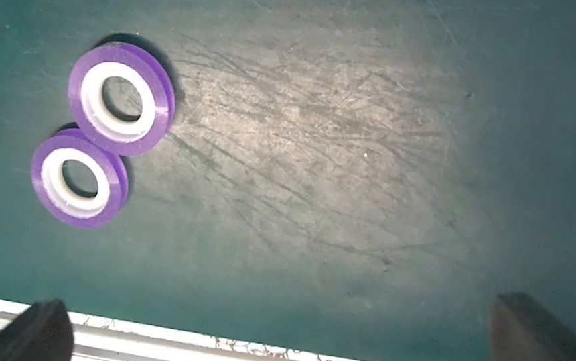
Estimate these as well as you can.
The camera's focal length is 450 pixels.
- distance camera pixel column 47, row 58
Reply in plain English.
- In this image, the depth of pixel column 47, row 58 is roughly 220 mm.
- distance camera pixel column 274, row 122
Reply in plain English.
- In this image, the depth of pixel column 274, row 122 is roughly 217 mm.
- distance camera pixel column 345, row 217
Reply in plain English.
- In this image, the depth of pixel column 345, row 217 is roughly 234 mm.
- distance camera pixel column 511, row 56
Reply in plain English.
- In this image, the depth of pixel column 511, row 56 is roughly 186 mm.
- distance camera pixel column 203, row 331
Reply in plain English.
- In this image, the depth of pixel column 203, row 331 is roughly 286 mm.
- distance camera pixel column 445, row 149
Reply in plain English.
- In this image, the depth of pixel column 445, row 149 is roughly 210 mm.
